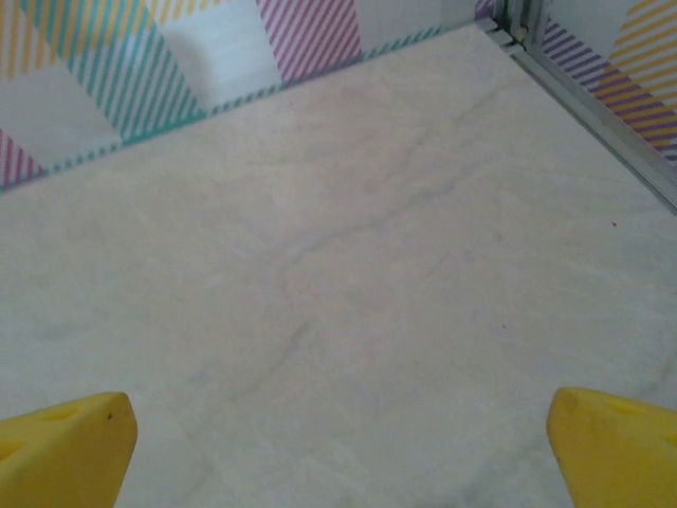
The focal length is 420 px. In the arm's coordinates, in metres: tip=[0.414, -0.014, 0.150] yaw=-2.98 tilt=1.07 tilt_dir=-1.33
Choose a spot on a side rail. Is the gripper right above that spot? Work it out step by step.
Side rail: at (603, 116)
Spot straight below the gripper: (386, 483)
Gap right in the image ~ 0.195 m
Gap up in the image ~ 0.256 m
Image right, in the arm's axes = (cos(yaw), sin(yaw)) = (cos(-2.98), sin(-2.98)) = (-0.987, -0.161)
Image up, in the arm's axes = (-sin(yaw), cos(yaw)) = (0.161, -0.987)
Move = gap right * image right + gap up * image up = 0.195 * (-0.987, -0.161) + 0.256 * (0.161, -0.987) = (-0.151, -0.284) m
Target = tip + move = (0.414, -0.014) + (-0.151, -0.284) = (0.263, -0.298) m
Distance to move = sqrt((-0.151)**2 + (-0.284)**2) = 0.322 m
Lined up (within 0.02 m)? 0.322 >= 0.02, so no
